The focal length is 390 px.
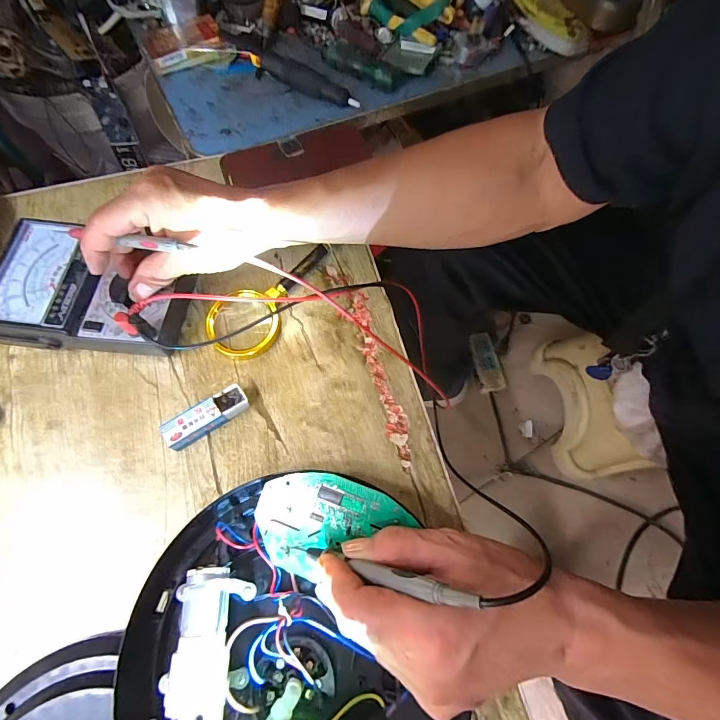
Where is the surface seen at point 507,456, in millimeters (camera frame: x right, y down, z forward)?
(309, 202, 821)

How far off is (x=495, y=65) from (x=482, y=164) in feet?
1.25

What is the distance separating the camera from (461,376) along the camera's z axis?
724 millimetres

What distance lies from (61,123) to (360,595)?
2.846ft

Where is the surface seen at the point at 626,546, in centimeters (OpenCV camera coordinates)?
(51.8, 36.2, 76.2)

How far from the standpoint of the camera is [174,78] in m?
0.53

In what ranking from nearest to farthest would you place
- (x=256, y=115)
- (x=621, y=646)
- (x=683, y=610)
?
(x=621, y=646) → (x=683, y=610) → (x=256, y=115)

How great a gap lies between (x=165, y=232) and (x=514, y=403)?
0.76m

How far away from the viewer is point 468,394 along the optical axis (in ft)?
2.83

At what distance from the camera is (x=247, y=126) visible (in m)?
0.50

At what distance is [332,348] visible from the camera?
0.38 m

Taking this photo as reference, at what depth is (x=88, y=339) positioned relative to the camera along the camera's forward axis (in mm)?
341

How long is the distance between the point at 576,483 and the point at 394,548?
2.335 feet

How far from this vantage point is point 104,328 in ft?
1.12

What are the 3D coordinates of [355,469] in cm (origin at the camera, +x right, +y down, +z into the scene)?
(-0.4, 9.4, 33.7)

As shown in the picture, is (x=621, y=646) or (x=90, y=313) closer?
(x=621, y=646)

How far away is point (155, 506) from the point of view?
32.4 cm

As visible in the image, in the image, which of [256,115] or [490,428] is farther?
[490,428]

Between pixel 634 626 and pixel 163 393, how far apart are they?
37.5 cm

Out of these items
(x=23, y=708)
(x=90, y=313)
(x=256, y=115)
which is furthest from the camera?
(x=256, y=115)

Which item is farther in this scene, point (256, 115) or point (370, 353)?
point (256, 115)

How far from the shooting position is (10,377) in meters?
0.36

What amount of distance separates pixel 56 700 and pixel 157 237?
331 mm
